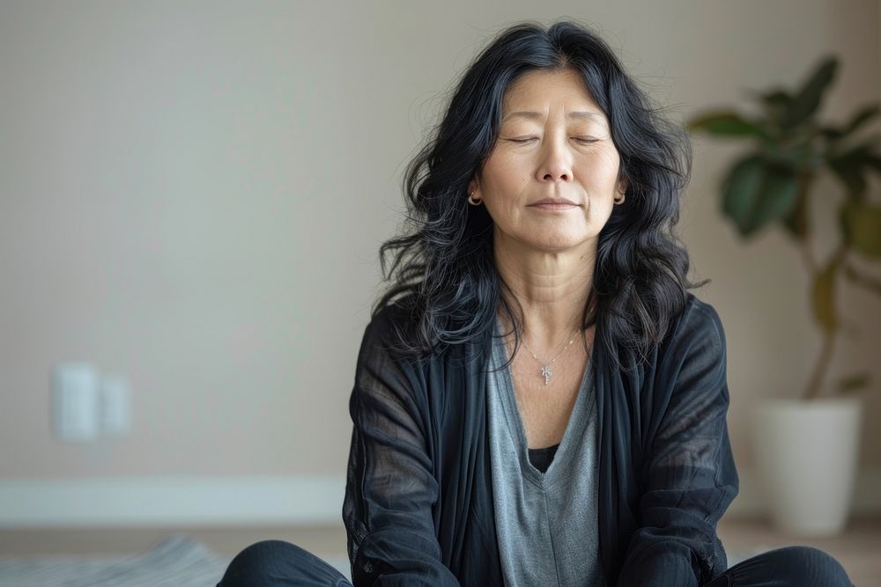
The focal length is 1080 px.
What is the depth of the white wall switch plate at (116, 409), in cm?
371.3
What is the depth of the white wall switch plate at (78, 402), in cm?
369.5
